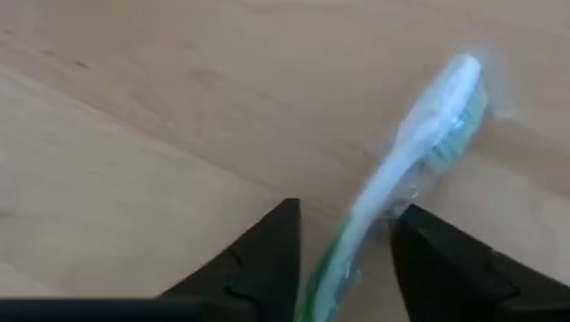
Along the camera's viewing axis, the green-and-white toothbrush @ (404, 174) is 104 mm out.
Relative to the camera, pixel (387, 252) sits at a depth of 105 mm.
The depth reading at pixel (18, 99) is 115 mm.
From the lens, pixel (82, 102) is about 115 mm away.
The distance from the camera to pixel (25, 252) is 109 mm.
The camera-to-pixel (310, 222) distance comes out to 108 mm.
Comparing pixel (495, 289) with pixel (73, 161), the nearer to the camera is pixel (495, 289).
